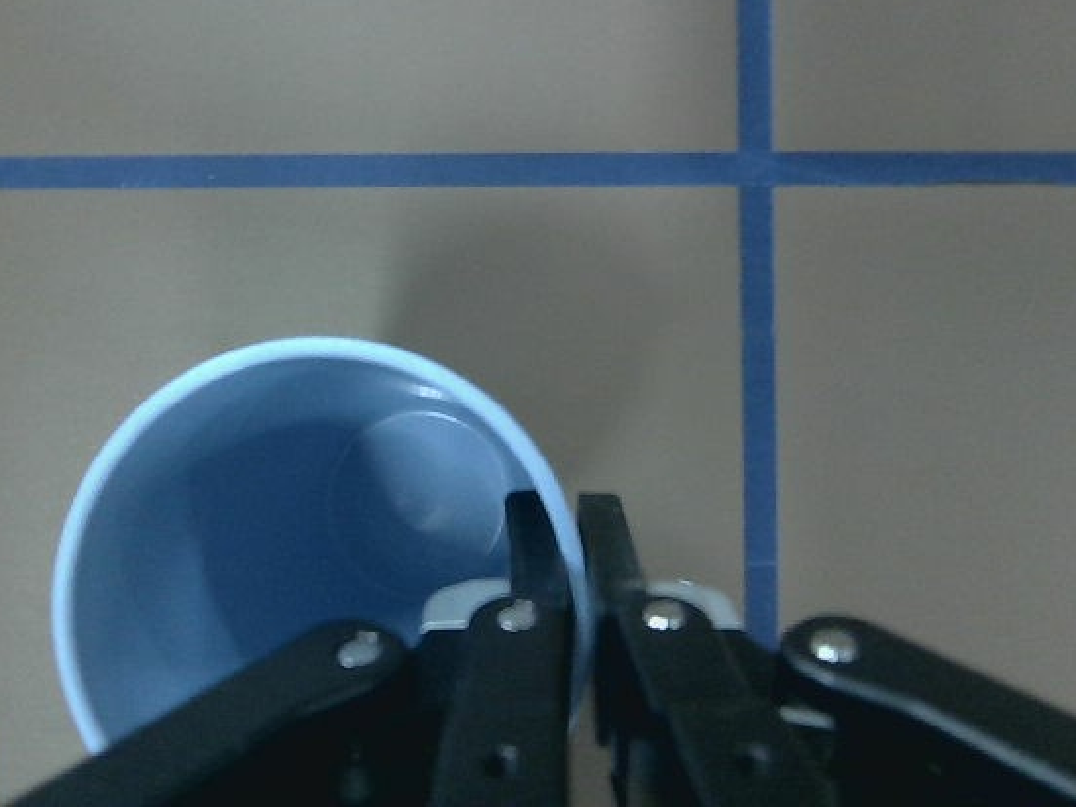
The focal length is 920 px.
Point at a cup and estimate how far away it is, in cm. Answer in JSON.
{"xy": [309, 482], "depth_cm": 22.2}
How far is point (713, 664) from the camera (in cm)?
10.4
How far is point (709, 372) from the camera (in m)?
0.270
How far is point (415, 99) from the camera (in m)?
0.267
